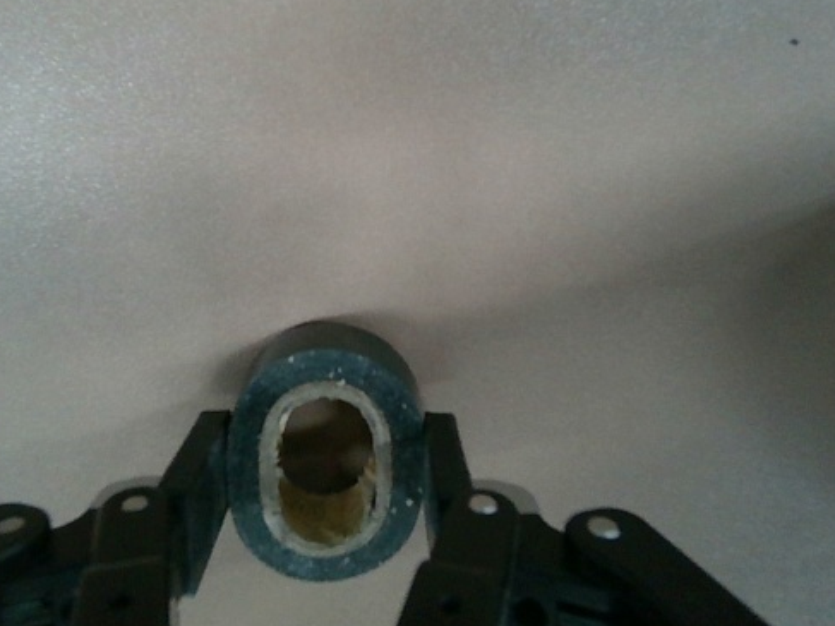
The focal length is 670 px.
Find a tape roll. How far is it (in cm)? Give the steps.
Position in the image: (324, 433)
Opposite edges: (325, 323), (325, 578)
Size in the image = 578 - 323 = 255 px
True size ~ 5.7 cm
Depth = focal length * true size / size in the image = 670 * 5.7 / 255 = 15.0 cm
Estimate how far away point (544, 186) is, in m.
0.153
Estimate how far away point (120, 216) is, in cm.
15.2
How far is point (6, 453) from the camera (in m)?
0.164
